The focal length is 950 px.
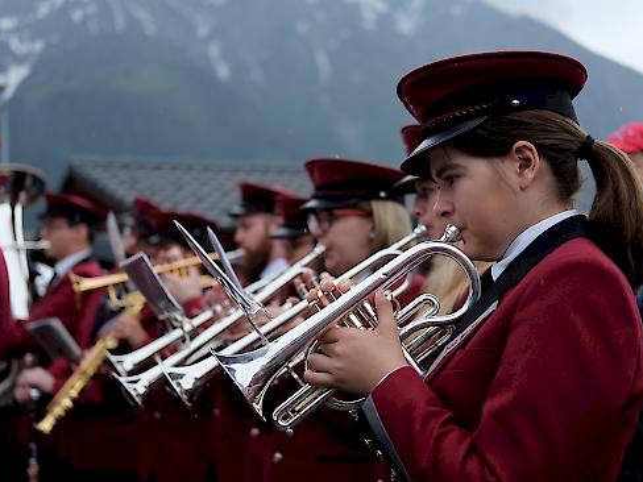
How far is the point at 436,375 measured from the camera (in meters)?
2.29

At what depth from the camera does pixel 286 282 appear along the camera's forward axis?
171 inches

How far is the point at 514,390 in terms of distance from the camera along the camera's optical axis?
2.02 meters

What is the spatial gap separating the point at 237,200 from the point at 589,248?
50.4 feet

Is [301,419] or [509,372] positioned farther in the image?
[301,419]

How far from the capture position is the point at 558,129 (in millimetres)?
2298

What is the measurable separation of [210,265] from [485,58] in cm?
92

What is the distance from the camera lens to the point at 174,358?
443cm

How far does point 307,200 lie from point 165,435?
1867 mm

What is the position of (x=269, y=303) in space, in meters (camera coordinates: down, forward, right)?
(0.31, 4.63, -0.25)

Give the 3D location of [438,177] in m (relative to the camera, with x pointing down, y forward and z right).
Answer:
(-0.16, 2.37, 0.29)

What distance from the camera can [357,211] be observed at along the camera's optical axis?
4.64m

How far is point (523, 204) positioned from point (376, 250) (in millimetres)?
2313

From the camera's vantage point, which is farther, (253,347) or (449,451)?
(253,347)

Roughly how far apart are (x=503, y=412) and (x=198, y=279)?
412cm

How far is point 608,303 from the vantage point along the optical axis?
2.06 m

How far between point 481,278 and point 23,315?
6.70 meters

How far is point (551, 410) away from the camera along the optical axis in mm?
1982

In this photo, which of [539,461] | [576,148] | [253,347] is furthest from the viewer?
[253,347]

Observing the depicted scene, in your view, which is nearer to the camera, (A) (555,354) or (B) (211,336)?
(A) (555,354)

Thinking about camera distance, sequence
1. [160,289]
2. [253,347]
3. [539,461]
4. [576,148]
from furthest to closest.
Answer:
[160,289]
[253,347]
[576,148]
[539,461]

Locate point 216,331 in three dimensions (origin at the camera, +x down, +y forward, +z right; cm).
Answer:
(43, 449, -49)

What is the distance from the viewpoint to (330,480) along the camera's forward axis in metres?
4.08
